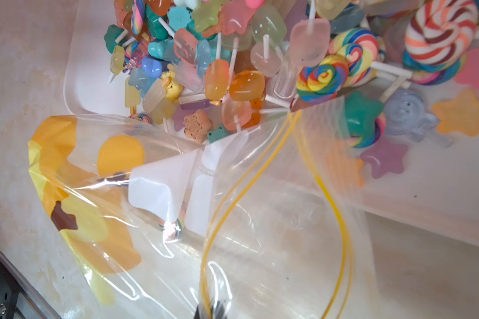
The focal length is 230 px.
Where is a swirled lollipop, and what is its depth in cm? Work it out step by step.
Pixel: (322, 80)
Endpoints: (316, 66), (332, 98)
Span in the image = sqrt((332 - 316)^2 + (98 - 66)^2) = 36 px
Real span ≈ 1.8 cm
Depth = focal length * real span / span in the image = 230 * 1.8 / 36 = 11.5 cm
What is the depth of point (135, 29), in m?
0.181
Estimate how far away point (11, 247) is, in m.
0.328
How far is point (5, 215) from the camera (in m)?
0.338
